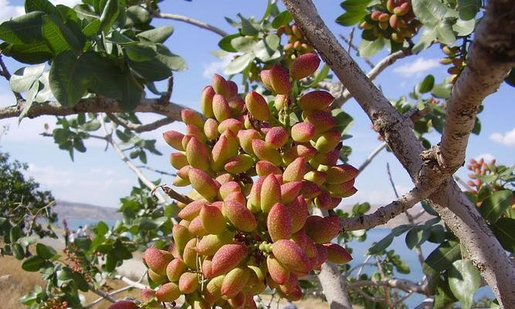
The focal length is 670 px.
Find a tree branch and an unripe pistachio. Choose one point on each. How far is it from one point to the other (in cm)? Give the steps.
Tree branch: at (385, 211), depth ≈ 40.3 cm
Unripe pistachio: at (269, 193), depth ≈ 37.8 cm
Difference in the image plane ≈ 7.1 cm
Depth difference = 40.3 - 37.8 = 2.5 cm
Distance = √(difference in the image plane² + depth difference²) = √(7.1² + 2.5²) = 7.5 cm
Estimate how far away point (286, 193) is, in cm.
38.0
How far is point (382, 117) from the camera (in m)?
0.404
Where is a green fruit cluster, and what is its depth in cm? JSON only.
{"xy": [252, 192], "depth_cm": 39.0}
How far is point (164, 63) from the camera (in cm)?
57.3
